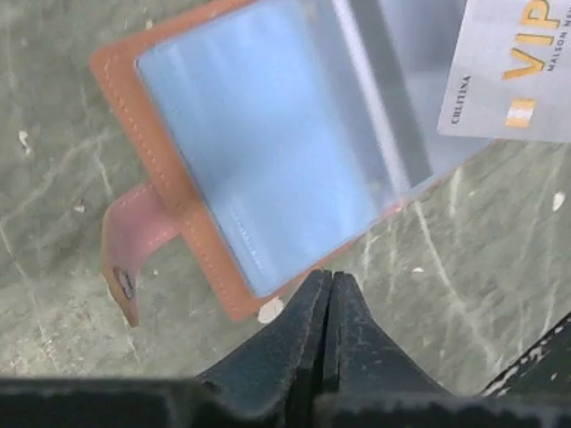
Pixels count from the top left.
<question>Can you tell how far point (6, 267) is from the camera? I need it in m. Number only.</question>
<answer>0.183</answer>
<question>Estimate the distance between the camera and the whitish-grey card at (558, 5). I need it in m. Number only.</question>
<answer>0.160</answer>
<question>Give me the depth of the card holder at (270, 139). I need it in m. Number only.</question>
<answer>0.208</answer>
<question>Which is farther away in this picture, point (139, 194) or point (382, 257)?</question>
<answer>point (382, 257)</answer>
<question>what depth is point (332, 276) at
I need it in m. Number only.</question>
<answer>0.138</answer>
<question>I'd like the distance from the camera to point (173, 3). I need it in m. Number only.</question>
<answer>0.191</answer>
<question>please estimate depth for point (284, 112)
I need it in m. Number only.</question>
<answer>0.208</answer>
